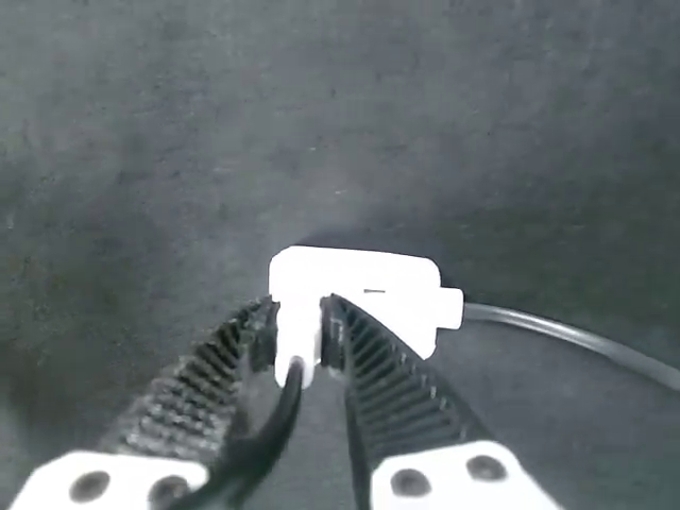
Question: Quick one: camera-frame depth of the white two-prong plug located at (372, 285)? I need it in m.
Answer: 0.145 m.

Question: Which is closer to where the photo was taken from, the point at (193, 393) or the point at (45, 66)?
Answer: The point at (193, 393).

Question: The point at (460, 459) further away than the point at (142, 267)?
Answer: No.

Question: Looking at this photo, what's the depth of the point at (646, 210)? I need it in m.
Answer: 0.137 m.

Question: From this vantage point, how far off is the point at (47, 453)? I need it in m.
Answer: 0.193 m.

